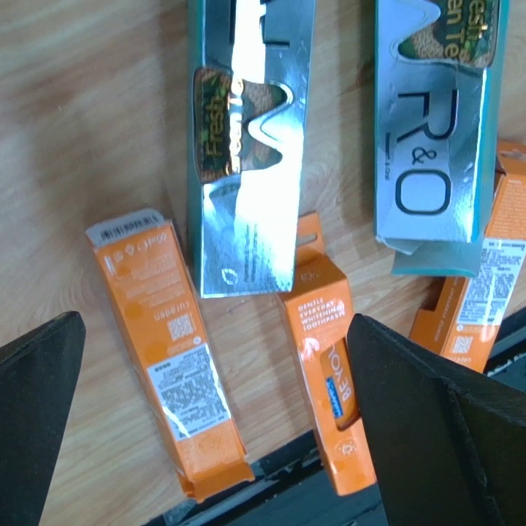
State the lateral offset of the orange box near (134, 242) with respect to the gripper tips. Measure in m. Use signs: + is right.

-0.037

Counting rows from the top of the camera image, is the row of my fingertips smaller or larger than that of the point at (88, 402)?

smaller

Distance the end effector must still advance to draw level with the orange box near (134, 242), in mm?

65

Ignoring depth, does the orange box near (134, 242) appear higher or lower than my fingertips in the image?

higher

